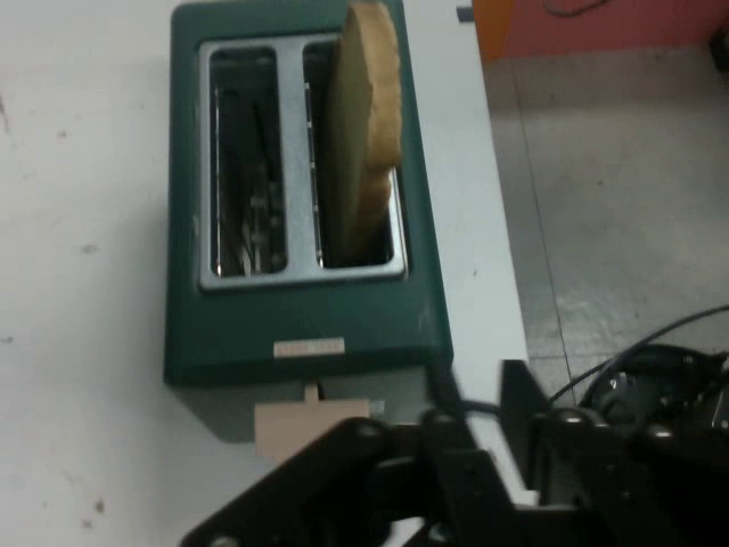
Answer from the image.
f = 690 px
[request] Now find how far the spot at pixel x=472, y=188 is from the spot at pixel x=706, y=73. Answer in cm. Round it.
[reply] 99 cm
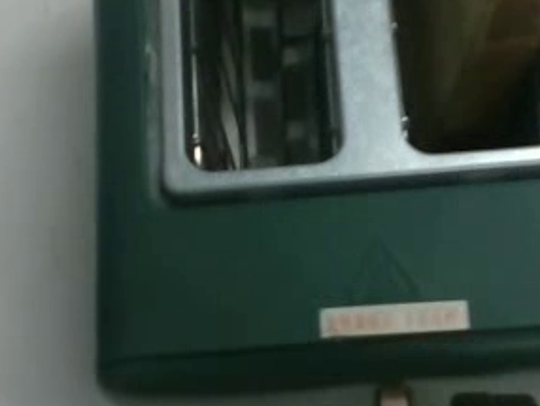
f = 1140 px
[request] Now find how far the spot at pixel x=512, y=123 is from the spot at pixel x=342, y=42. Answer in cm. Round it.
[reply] 5 cm
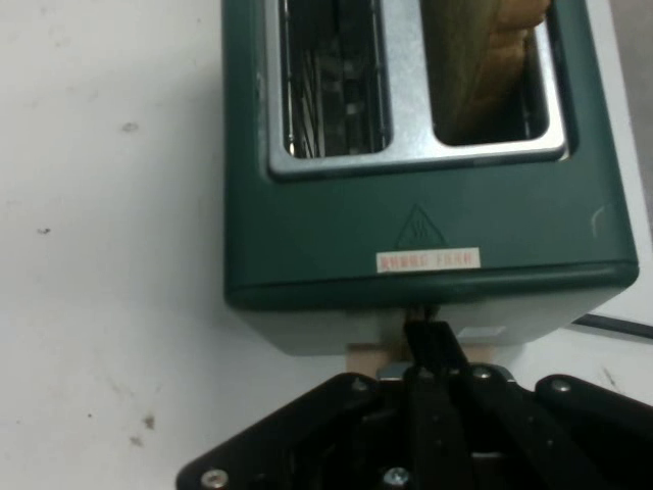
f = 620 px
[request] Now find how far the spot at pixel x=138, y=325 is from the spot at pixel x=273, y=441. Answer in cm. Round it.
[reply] 25 cm
